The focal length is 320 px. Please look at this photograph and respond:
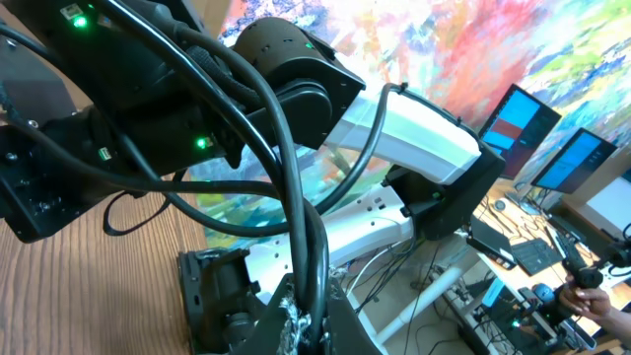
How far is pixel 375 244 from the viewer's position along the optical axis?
14.74 inches

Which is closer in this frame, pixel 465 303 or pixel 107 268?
pixel 107 268

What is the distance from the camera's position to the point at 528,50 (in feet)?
3.851

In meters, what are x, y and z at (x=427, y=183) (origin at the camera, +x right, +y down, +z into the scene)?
(0.127, 0.007, 0.368)

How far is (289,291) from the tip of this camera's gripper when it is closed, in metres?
0.017

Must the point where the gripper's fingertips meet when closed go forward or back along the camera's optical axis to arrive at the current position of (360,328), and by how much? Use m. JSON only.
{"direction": "back", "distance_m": 0.032}

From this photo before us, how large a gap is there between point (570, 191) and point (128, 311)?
2.278 meters

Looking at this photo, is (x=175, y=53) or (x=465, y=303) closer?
(x=175, y=53)

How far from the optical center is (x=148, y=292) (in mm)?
469

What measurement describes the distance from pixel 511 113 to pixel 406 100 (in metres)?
1.140

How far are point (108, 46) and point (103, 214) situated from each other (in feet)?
1.560

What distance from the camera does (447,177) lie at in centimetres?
33.8

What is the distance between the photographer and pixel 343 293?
3.12 inches

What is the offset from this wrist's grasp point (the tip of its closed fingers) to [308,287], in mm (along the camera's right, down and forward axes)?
(-1, -5, -12)

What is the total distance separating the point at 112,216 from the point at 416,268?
83.29 inches

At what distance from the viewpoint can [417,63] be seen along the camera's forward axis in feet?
3.273

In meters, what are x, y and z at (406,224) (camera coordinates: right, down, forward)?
(0.103, 0.053, 0.364)

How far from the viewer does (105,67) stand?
0.502ft

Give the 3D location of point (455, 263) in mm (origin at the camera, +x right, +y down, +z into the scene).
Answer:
(589, 365, 1356)

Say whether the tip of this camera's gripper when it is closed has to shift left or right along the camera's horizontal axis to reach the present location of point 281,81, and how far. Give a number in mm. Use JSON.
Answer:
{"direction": "left", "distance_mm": 19}

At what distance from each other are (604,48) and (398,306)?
1.614 metres

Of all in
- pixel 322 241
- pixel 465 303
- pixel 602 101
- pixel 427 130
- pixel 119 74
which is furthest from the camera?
pixel 465 303

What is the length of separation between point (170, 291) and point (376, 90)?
438 millimetres

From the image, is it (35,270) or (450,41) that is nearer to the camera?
(35,270)

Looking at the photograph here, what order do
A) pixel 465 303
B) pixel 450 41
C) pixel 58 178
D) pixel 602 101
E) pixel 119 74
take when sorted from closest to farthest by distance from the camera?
1. pixel 119 74
2. pixel 58 178
3. pixel 450 41
4. pixel 602 101
5. pixel 465 303

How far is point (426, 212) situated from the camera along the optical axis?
1.204 feet

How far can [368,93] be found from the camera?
0.746 ft
